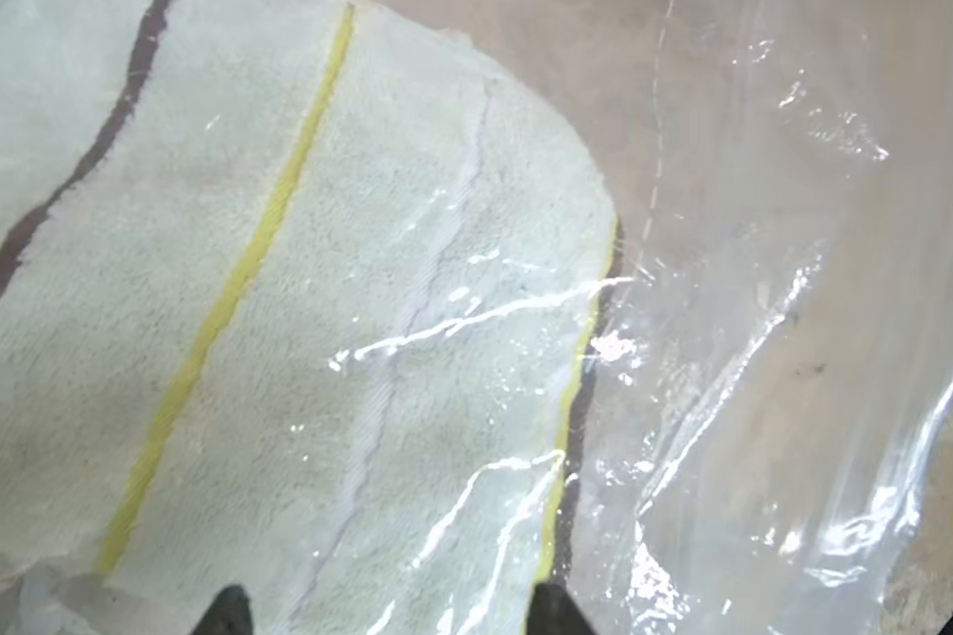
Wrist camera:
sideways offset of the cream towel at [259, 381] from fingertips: Left 4 cm.
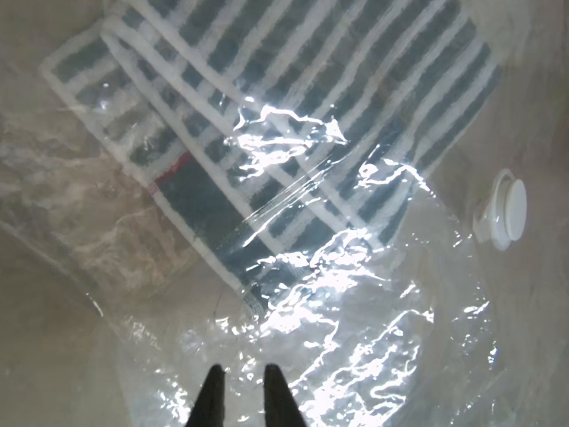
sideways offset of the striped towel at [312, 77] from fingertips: Right 3 cm.
